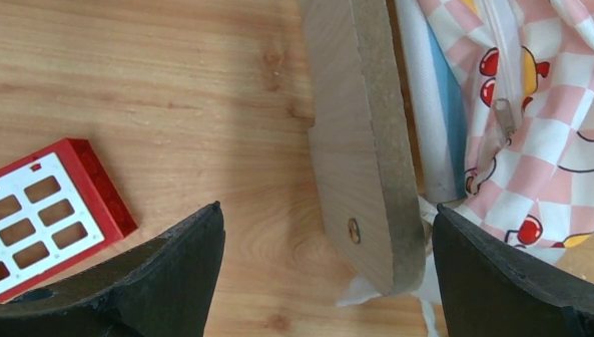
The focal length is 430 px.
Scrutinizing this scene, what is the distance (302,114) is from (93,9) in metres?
0.143

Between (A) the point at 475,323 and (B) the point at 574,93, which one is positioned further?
(B) the point at 574,93

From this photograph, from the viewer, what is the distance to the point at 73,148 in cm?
24.5

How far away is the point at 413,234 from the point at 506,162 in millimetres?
48

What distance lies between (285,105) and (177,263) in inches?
7.71

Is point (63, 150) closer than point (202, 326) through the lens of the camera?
No

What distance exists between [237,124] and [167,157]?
49 millimetres

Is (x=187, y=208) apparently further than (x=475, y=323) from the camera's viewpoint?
Yes

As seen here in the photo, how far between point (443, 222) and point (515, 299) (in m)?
0.051

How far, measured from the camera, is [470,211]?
165 mm

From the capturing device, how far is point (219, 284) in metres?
0.288

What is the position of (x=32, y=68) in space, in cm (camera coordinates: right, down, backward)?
(-15.8, -6.0, -27.0)

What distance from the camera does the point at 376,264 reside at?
172 mm

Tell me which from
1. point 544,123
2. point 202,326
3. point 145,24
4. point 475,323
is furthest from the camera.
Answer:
point 145,24

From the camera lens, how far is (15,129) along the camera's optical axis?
0.888 feet

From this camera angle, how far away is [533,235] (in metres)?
0.170

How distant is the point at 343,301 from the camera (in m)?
0.296

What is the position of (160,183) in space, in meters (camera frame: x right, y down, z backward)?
(-0.085, 0.009, -0.282)

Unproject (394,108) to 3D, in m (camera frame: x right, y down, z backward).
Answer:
(0.032, -0.020, -0.142)

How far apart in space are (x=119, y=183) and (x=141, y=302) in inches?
8.26

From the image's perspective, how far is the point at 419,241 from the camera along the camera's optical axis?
0.151m

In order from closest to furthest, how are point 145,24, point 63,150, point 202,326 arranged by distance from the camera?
point 202,326 → point 63,150 → point 145,24

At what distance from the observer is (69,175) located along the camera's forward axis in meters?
0.244
